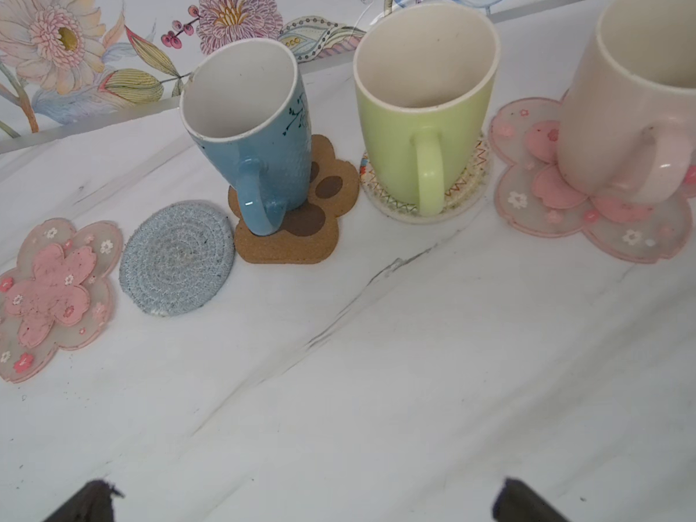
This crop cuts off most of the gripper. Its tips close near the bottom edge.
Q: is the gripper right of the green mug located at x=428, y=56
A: No.
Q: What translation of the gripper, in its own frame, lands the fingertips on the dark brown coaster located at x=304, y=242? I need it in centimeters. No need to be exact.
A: Move the gripper 1 cm to the right, 3 cm down and 24 cm forward.
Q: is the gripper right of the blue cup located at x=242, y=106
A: Yes.
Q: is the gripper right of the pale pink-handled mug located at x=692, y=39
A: No.
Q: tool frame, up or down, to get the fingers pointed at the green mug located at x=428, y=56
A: In gripper coordinates, pointing straight at the green mug located at x=428, y=56 requires the gripper to move up.
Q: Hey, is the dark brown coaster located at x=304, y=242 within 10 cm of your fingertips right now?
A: No.
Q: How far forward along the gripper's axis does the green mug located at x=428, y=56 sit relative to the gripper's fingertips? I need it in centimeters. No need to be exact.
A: Still 23 cm.
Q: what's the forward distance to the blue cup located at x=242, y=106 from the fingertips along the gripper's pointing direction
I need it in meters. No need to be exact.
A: Looks like 0.25 m.
